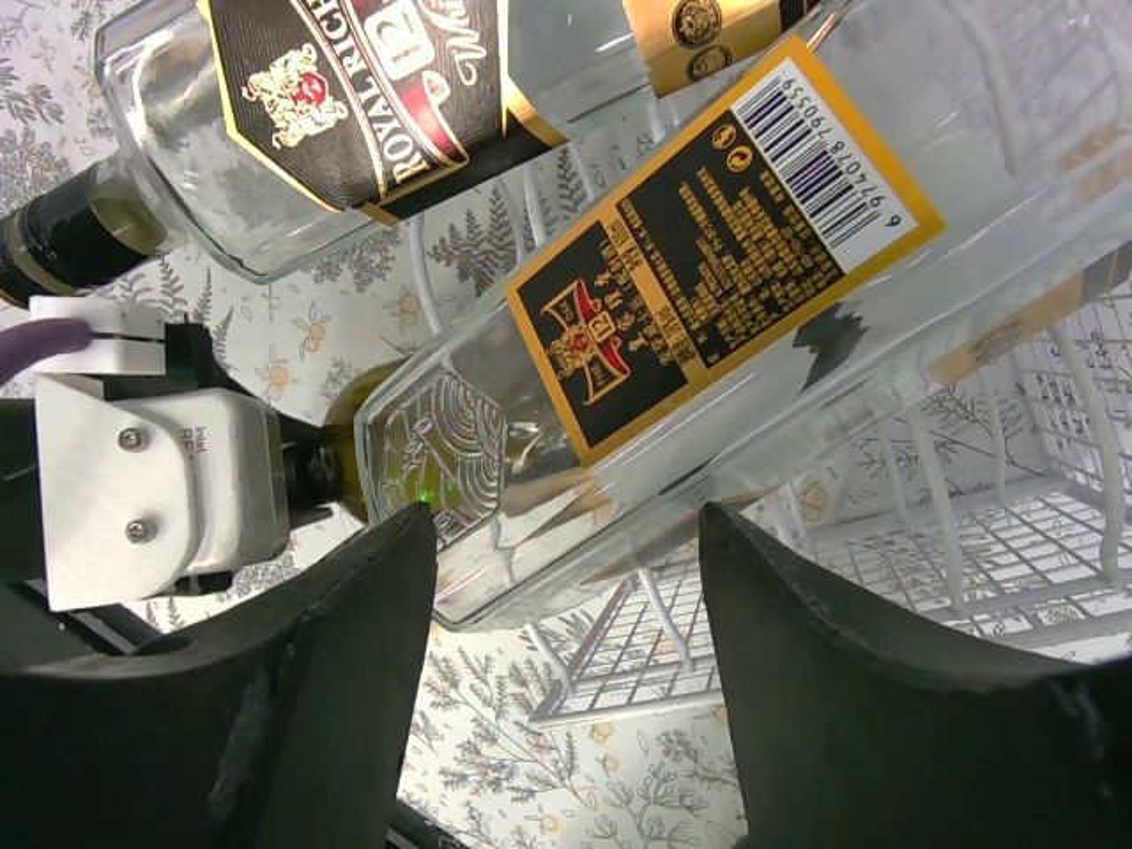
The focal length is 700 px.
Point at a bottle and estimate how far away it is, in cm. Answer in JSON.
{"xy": [913, 167], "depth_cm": 11.4}
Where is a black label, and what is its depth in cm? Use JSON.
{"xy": [372, 98], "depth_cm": 14.7}
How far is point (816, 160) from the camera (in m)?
0.118
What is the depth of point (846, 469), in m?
0.320
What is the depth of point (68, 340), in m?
0.133
